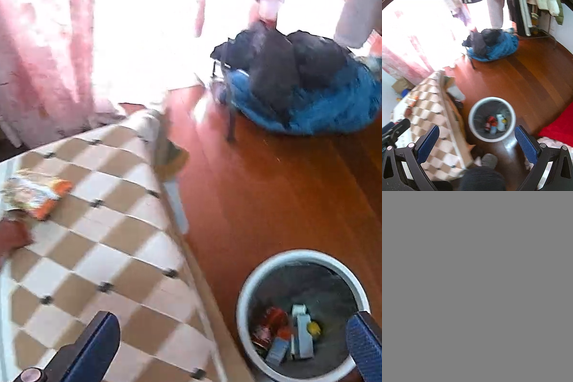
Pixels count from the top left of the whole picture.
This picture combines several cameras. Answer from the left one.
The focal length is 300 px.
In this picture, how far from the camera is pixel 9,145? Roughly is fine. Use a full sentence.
The z-distance from the camera to pixel 9,145 is 109 cm.
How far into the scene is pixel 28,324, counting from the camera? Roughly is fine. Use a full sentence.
From the lens, pixel 28,324 is about 30 cm away.
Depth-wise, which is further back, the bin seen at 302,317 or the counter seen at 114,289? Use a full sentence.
Of the pair the bin seen at 302,317 and the counter seen at 114,289, the one farther out is the bin.
